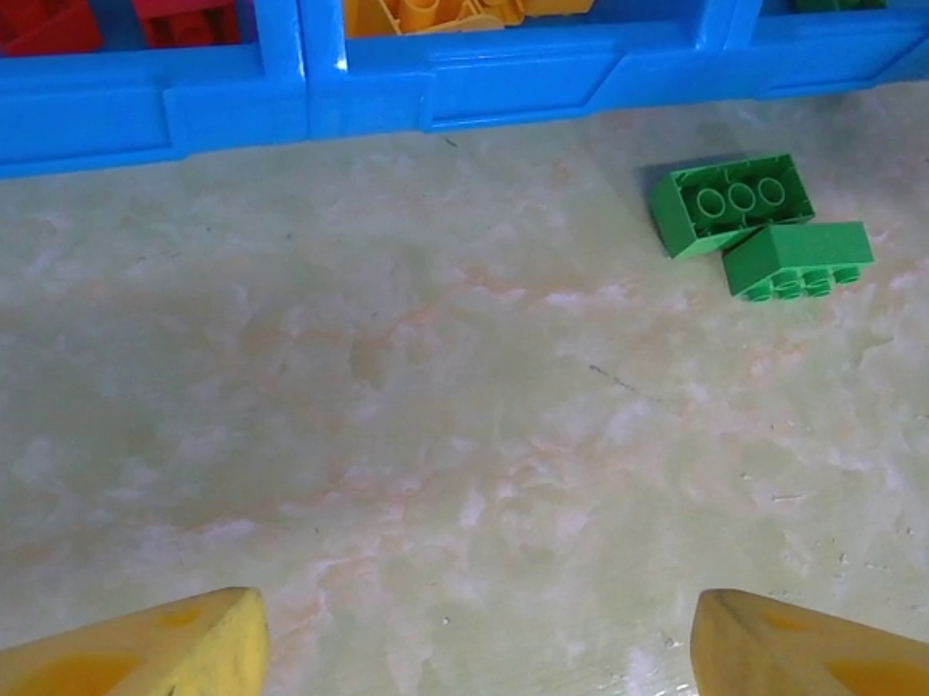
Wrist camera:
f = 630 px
**is it lined up with the blue tray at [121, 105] within 5 centimetres or not**
no

**is it lined up with the green lego at [705, 207] within 4 centimetres or not**
no

**Where does the red lego at [16, 28] sit laterally compared with the fingertips? (in centimeters)**
Estimate: 15.8 centimetres to the left.

**How far does the hand need to go straight ahead to be even with the blue tray? (in centimeters)**
Estimated 13.6 centimetres.

